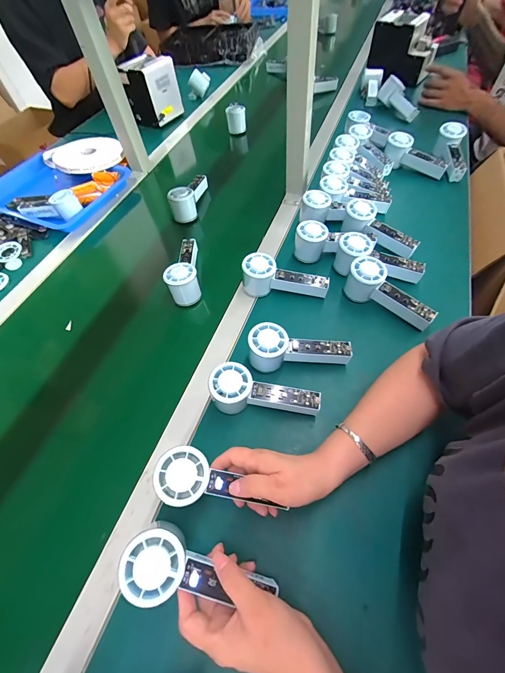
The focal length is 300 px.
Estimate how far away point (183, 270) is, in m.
0.547
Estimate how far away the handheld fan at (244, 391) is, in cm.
41.3
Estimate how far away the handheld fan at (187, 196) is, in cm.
71.0
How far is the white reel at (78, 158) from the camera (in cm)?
80.8
